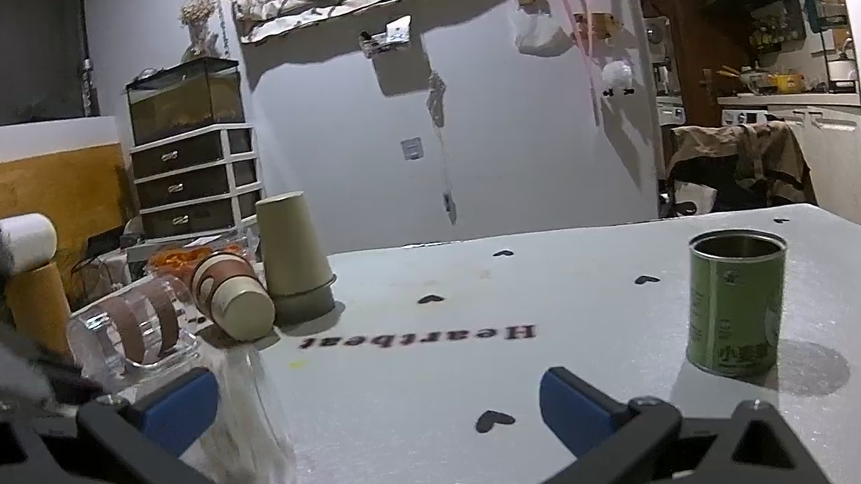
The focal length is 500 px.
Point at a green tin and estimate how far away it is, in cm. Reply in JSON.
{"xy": [738, 267], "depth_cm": 24.6}
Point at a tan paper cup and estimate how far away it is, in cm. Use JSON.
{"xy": [295, 263], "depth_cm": 51.8}
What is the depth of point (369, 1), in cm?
120.6
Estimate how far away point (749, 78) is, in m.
2.228
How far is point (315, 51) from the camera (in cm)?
131.2
